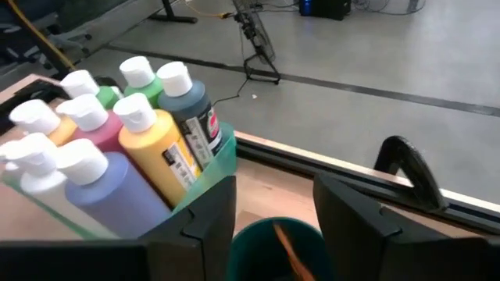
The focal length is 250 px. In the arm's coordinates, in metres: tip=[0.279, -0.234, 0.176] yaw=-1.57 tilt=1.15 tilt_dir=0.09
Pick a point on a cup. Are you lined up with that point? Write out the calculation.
Cup: pixel (269, 250)
Spot straight below the gripper: (300, 272)
Offset right in the image ≈ -0.023 m
Offset up in the image ≈ 0.017 m
Image right, in the arm's axes = (cos(yaw), sin(yaw)) = (cos(-1.57), sin(-1.57)) = (0.001, -1.000)
Image up, in the arm's axes = (-sin(yaw), cos(yaw)) = (1.000, 0.001)
Move = offset right · image right + offset up · image up = -0.023 · (0.001, -1.000) + 0.017 · (1.000, 0.001) = (0.017, 0.023) m
New position = tip + move = (0.279, -0.234) + (0.017, 0.023) = (0.296, -0.211) m
Distance to move = √(0.017² + 0.023²) = 0.029 m
Lined up (within 0.02 m)? 0.029 ≥ 0.02, so no
